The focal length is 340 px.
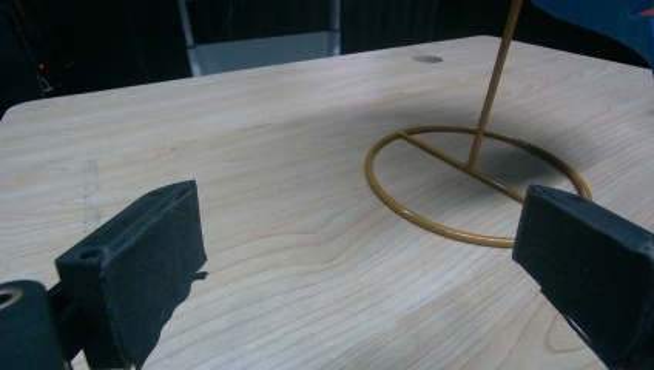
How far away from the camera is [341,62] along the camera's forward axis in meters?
0.523

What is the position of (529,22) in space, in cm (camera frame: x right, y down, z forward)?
(84.2, -67.8, 138.0)

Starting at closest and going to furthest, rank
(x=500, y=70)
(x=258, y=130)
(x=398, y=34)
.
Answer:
(x=500, y=70), (x=258, y=130), (x=398, y=34)

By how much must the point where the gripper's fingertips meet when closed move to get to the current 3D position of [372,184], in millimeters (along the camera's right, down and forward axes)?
(23, -8, 129)

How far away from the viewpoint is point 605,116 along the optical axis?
1.162 ft

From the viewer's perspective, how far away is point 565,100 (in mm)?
391

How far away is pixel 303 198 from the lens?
9.24 inches

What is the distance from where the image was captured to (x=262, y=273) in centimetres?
17.9

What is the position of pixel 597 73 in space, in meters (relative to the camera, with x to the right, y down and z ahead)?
(0.394, -0.164, 0.484)

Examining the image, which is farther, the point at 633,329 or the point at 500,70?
the point at 500,70

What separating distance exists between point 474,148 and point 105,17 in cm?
159.8

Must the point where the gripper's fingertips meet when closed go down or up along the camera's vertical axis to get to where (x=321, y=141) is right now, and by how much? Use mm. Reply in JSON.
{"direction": "up", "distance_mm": 48}

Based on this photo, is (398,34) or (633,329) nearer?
(633,329)

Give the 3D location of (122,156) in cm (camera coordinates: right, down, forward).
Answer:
(-17.3, -2.5, 28.2)

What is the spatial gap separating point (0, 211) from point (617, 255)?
31.5 centimetres

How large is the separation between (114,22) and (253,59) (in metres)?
0.625

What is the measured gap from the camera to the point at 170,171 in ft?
0.860

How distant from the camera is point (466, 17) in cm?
143.1

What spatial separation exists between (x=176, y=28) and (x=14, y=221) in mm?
1545

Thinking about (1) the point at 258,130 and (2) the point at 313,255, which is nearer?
(2) the point at 313,255

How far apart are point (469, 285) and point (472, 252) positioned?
26 millimetres

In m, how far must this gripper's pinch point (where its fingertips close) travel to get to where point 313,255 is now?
0.085

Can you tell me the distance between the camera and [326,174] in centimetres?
25.8

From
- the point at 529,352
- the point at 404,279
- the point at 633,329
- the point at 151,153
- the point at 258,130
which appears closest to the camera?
the point at 633,329

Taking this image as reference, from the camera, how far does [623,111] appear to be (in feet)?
1.197

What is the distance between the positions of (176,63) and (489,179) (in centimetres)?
163.3

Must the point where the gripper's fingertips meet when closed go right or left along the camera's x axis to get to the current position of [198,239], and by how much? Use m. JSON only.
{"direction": "left", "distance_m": 0.045}
